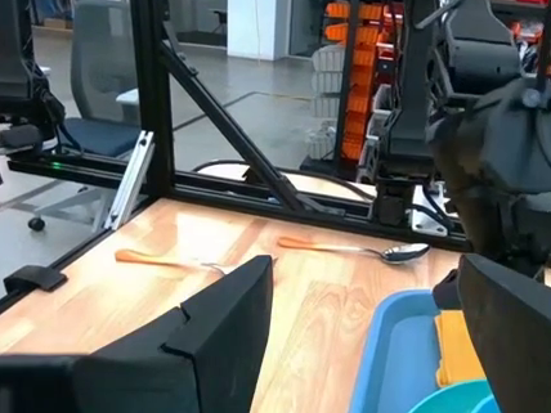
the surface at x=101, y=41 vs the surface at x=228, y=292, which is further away The surface at x=101, y=41
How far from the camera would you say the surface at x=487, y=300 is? Approx. 85 mm
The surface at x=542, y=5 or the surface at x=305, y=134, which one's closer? The surface at x=542, y=5
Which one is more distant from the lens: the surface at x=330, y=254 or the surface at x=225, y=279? The surface at x=330, y=254
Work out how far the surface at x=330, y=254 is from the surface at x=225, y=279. Approx. 474 mm
